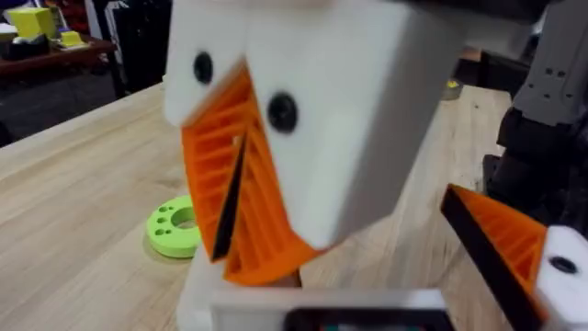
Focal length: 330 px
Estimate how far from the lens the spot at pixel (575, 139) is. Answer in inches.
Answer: Approx. 14.4 inches
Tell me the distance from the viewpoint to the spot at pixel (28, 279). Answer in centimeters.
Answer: Approx. 32.6 centimeters
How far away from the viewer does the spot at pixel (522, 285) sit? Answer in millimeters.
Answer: Approx. 132 millimeters
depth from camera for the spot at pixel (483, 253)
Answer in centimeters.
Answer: Approx. 13.5 centimeters
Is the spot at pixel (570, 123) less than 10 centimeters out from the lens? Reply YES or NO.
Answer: NO
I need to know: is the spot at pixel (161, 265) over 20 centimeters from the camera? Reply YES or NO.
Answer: YES
